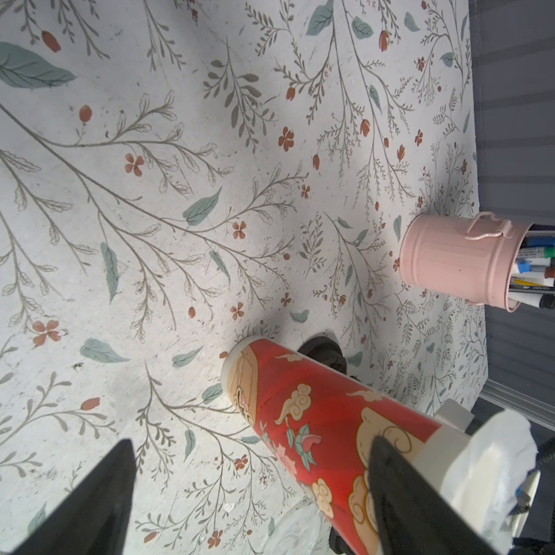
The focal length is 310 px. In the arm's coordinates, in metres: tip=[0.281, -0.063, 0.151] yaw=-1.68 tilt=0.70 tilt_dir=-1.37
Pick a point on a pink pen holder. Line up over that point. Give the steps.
Pink pen holder: at (458, 253)
Going straight down, the gripper lands at: (114, 316)
Error right in the image: about 0.346 m
Error up in the image: about 0.006 m
Image right, in the arm's axes = (cos(yaw), sin(yaw)) = (cos(-1.68), sin(-1.68)) = (-0.109, -0.994)
Image up, in the arm's axes = (-sin(yaw), cos(yaw)) = (0.994, -0.109)
Move = error right * image right + error up * image up = 0.346 * (-0.109, -0.994) + 0.006 * (0.994, -0.109) = (-0.032, -0.345) m
Target = tip + move = (0.281, -0.063) + (-0.032, -0.345) = (0.249, -0.408) m
Length of the move = sqrt((-0.032)^2 + (-0.345)^2) = 0.346 m
Already lined up (within 0.02 m)? 0.346 >= 0.02, so no
